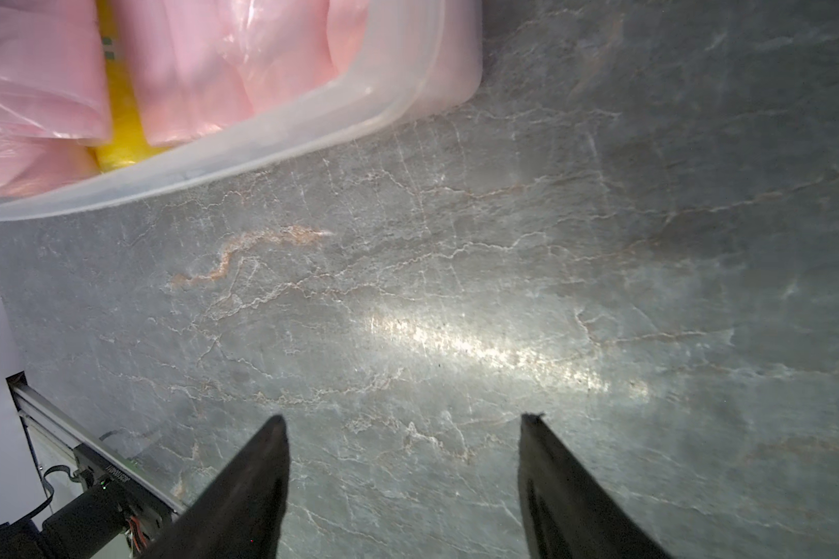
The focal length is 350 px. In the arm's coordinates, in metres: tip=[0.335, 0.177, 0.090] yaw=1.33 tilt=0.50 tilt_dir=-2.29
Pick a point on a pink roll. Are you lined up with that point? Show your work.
Pink roll: at (6, 72)
Spot straight below the gripper: (474, 319)
Error right in the picture ≈ -0.160 m
Error up in the picture ≈ 0.099 m
Picture right, in the arm's axes = (cos(yaw), sin(yaw)) = (cos(1.33), sin(1.33)) = (0.238, 0.971)
Picture up, in the arm's axes = (-sin(yaw), cos(yaw)) = (-0.971, 0.238)
Move = error right × picture right + error up × picture up = -0.160 × (0.238, 0.971) + 0.099 × (-0.971, 0.238) = (-0.134, -0.132) m
New position = tip + move = (0.335, 0.177) + (-0.134, -0.132) = (0.201, 0.045) m
Length of the move = √((-0.134)² + (-0.132)²) = 0.188 m
Lined up (within 0.02 m)? 0.188 ≥ 0.02, so no
